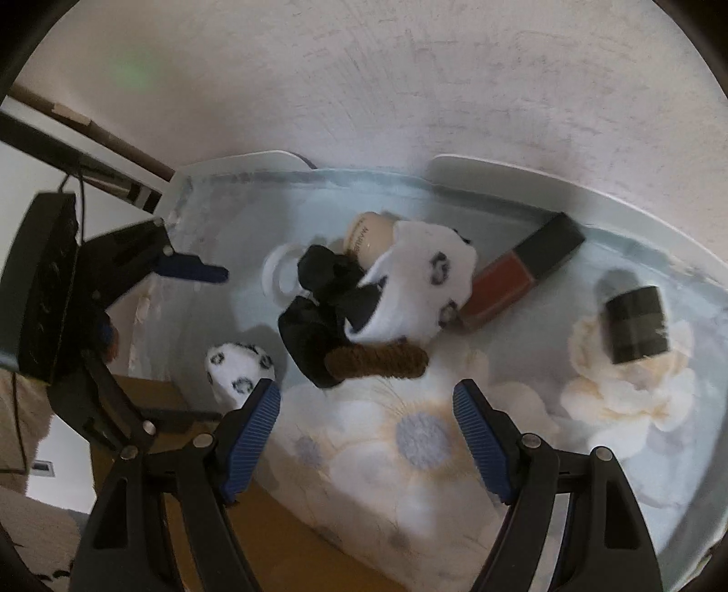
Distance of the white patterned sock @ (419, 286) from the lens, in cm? 11 centimeters
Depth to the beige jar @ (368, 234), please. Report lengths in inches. 5 inches
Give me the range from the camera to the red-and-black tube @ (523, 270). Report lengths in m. 0.11 meters
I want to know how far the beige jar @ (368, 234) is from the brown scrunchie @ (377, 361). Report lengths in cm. 6 centimeters
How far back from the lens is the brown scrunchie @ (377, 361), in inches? 5 inches
